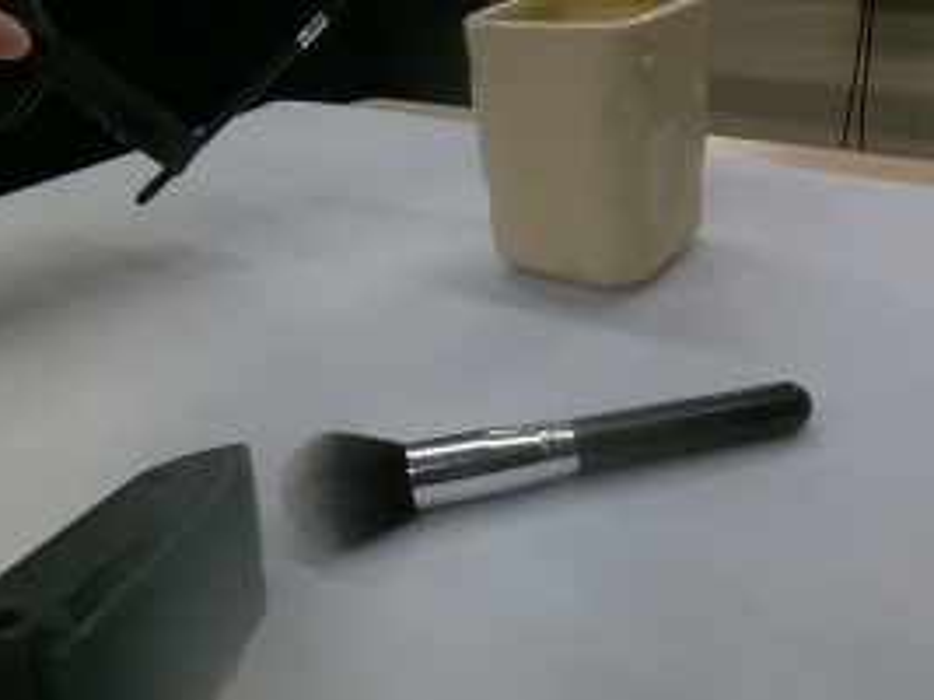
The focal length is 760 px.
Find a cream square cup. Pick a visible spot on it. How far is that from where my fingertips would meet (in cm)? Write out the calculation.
Where the fingertips would meet: pixel (618, 462), depth ≈ 11.2 cm
Cream square cup: pixel (589, 64), depth ≈ 27.4 cm
Ahead = object depth - fingertip depth = 27.4 - 11.2 = 16.2 cm
Right of the fingertips ≈ 0.2 cm
Down from the fingertips ≈ -13.4 cm
Distance = √(ahead² + right² + down²) = √(16.2² + 0.2² + (-13.4)²) = 21.0 cm
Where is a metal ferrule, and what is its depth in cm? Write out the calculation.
Location: (473, 463)
Edges: (409, 478), (574, 445)
Size in the image = √((574 - 409)² + (478 - 445)²) = 168 px
Actual size ≈ 5.0 cm
Distance = focal length × actual size / size in the image = 760 × 5.0 / 168 = 22.6 cm
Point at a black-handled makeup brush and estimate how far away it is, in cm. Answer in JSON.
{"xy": [362, 481], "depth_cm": 21.9}
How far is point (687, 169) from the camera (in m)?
0.330
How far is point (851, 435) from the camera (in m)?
0.245
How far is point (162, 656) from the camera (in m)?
0.069
